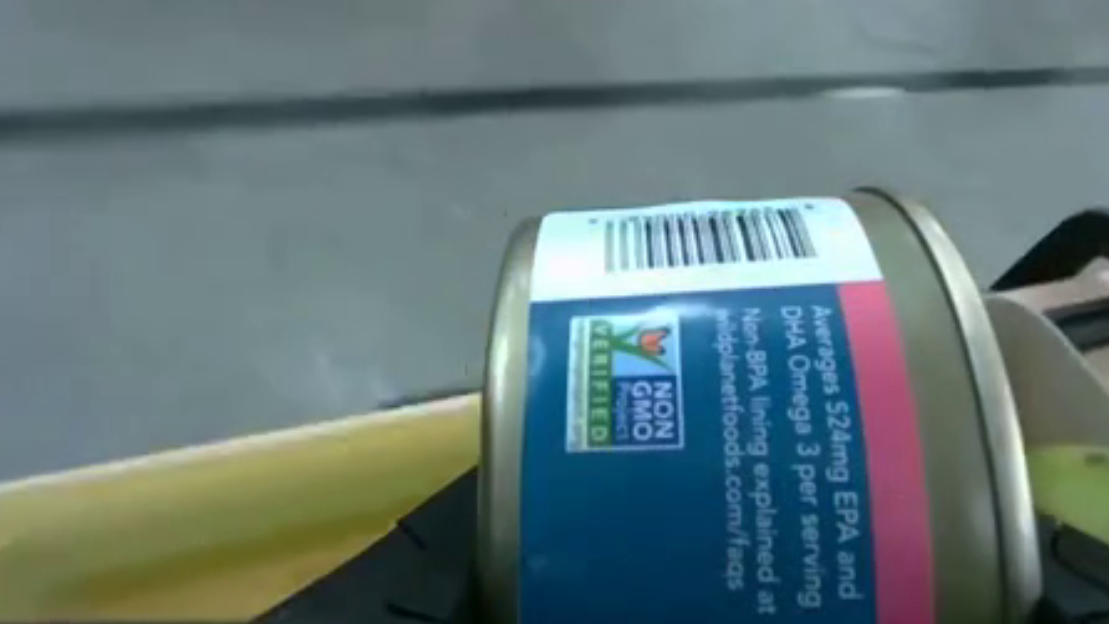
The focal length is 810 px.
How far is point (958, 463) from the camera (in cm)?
6.7
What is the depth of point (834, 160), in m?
1.888
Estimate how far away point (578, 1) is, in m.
2.029
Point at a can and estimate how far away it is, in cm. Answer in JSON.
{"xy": [762, 565], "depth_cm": 6.3}
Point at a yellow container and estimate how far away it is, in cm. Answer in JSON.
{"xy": [187, 538], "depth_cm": 24.1}
